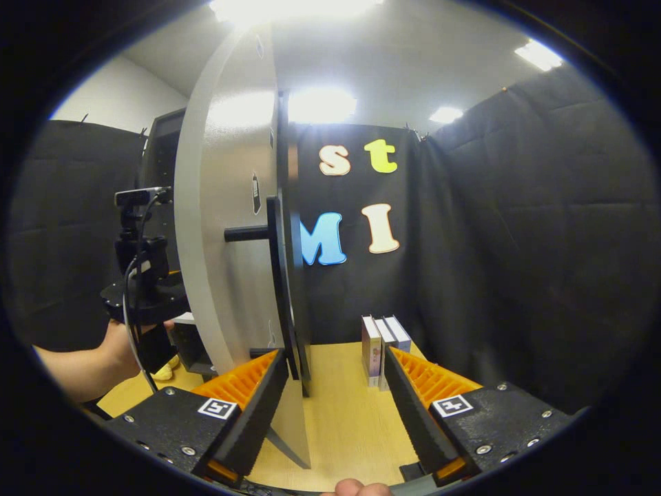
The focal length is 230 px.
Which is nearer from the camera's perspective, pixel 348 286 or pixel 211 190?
pixel 211 190

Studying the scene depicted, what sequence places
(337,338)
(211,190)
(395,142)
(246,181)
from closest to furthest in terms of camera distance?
(211,190) < (246,181) < (337,338) < (395,142)

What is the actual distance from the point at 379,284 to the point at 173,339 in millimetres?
874

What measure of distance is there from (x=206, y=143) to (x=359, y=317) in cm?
100.0

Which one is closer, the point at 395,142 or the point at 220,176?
the point at 220,176

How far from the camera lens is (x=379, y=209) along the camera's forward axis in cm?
109.3

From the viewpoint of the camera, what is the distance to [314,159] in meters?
1.127

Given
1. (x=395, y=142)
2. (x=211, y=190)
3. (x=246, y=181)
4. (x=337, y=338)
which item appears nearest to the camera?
(x=211, y=190)

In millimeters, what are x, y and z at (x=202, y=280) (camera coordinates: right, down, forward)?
(-61, 17, 91)

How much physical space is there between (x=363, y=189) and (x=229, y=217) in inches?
41.90

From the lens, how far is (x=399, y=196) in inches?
44.30

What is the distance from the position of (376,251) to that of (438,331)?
1.794ft

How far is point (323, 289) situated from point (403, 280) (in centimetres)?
39.9

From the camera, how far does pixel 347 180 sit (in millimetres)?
1115

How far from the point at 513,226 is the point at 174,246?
107.3cm

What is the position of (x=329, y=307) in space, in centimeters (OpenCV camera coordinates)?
(-0.5, 30.4, 96.0)

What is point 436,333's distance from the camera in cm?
90.2

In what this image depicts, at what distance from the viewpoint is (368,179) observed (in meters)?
1.131

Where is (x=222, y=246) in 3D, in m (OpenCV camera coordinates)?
(-0.061, -0.001, 0.113)

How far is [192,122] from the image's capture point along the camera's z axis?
76mm

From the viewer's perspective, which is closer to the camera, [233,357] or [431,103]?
[233,357]

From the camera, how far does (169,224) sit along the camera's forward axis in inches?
17.18

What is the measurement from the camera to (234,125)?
0.125m
